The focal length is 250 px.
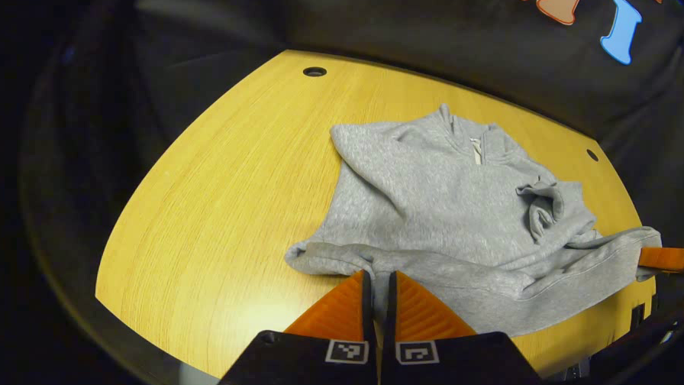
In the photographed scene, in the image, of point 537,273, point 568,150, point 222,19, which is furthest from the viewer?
point 568,150

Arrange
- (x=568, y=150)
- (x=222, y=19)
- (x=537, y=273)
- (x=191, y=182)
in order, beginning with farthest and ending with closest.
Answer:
(x=568, y=150) > (x=222, y=19) > (x=191, y=182) > (x=537, y=273)

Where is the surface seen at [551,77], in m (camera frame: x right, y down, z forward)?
(0.472, -0.297, 0.344)

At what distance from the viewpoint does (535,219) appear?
237 mm

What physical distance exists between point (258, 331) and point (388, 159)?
0.857 ft

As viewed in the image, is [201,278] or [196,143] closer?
[201,278]

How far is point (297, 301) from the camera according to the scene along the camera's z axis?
0.697ft

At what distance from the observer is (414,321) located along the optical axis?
9.1 cm

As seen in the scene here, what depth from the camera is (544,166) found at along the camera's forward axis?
33.4cm

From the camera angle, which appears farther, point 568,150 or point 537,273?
point 568,150

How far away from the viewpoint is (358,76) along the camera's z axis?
485 mm

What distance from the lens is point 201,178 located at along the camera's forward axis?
28.8 centimetres

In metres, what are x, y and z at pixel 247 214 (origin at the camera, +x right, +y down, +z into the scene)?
(-0.109, 0.029, 0.266)

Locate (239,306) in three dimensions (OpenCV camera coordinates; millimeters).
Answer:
(-105, 127, 202)

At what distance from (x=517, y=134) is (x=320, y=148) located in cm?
42.5

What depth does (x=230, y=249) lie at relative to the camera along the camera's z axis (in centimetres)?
23.8

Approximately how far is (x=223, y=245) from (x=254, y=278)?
0.176ft

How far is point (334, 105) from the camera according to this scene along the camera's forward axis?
0.406m

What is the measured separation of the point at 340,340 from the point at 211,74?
0.647 m

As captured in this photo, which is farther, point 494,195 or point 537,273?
point 494,195

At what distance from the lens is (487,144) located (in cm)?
35.7

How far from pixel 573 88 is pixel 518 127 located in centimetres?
21.3

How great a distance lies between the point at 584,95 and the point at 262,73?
807 millimetres
